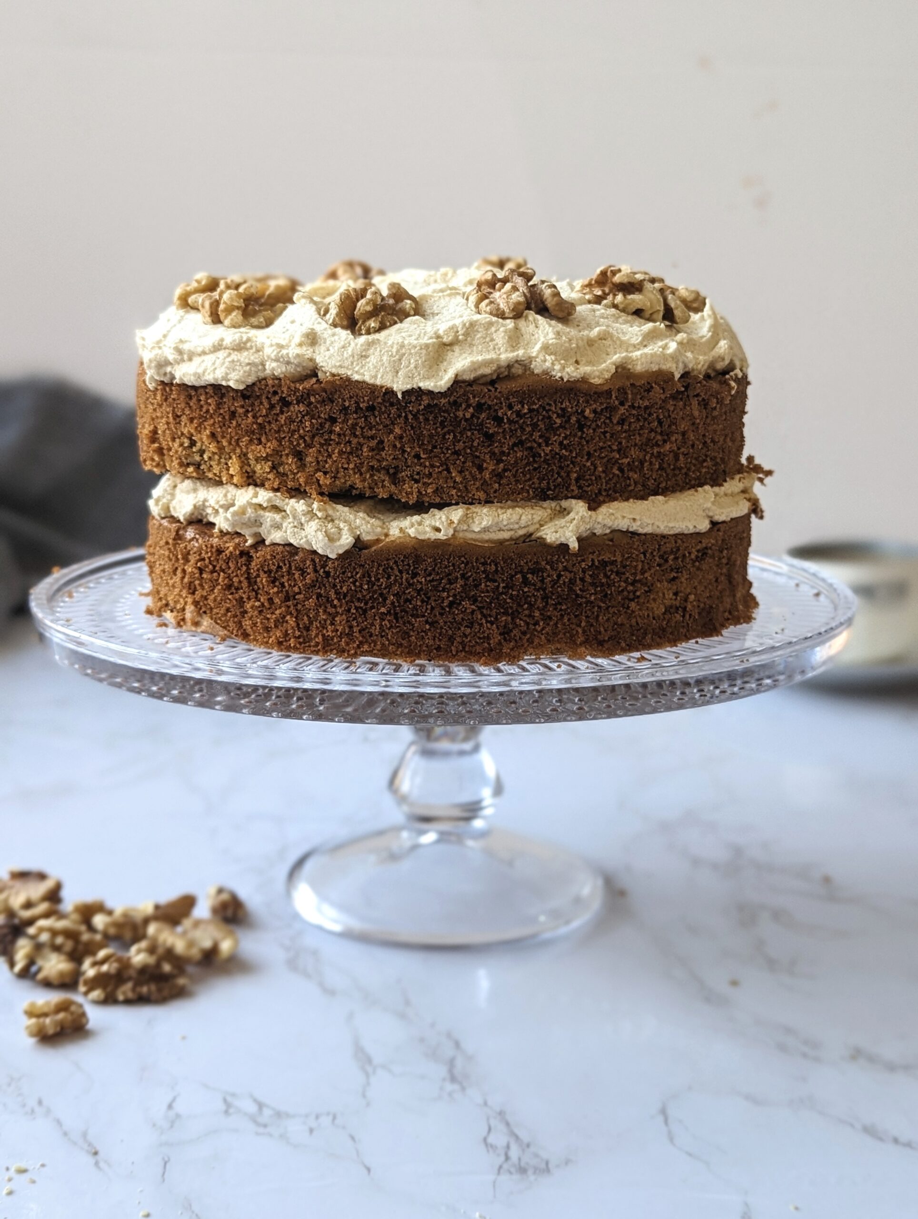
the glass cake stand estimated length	0.264 metres
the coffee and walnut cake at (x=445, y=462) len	0.197 metres
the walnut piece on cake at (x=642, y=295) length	0.041 metres
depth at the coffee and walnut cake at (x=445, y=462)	0.670 metres
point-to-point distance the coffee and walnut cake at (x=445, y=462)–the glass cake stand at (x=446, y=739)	0.143 metres
